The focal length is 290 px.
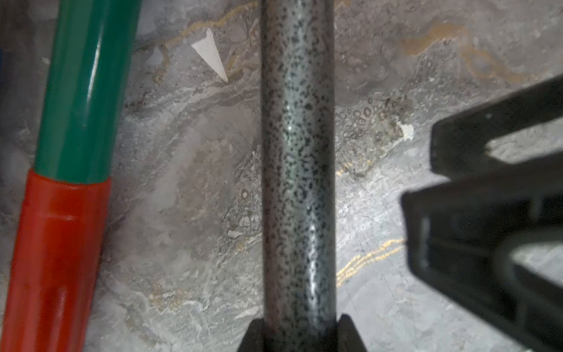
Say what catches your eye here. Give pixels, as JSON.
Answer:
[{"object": "speckled grey shaft", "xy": [297, 123]}]

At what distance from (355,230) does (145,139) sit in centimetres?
10.1

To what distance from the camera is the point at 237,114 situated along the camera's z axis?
125mm

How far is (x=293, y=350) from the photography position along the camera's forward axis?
0.268 feet

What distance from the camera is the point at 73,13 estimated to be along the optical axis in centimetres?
9.4

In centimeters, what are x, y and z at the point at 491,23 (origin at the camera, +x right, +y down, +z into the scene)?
(9.8, -6.7, 12.7)

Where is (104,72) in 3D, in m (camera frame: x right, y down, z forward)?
(-0.058, -0.032, 0.099)

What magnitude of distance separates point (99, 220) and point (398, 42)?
14.0cm

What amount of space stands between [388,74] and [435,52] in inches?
0.96

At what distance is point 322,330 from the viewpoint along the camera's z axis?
82mm

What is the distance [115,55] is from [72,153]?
0.111 feet

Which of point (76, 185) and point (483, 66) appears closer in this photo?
point (76, 185)

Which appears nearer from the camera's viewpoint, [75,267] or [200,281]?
[75,267]

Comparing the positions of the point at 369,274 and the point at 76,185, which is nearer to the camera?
the point at 76,185

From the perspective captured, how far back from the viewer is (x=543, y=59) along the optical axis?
13.3 cm

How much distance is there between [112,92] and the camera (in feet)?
0.335

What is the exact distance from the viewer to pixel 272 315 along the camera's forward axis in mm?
85

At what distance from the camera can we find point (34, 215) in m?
0.105
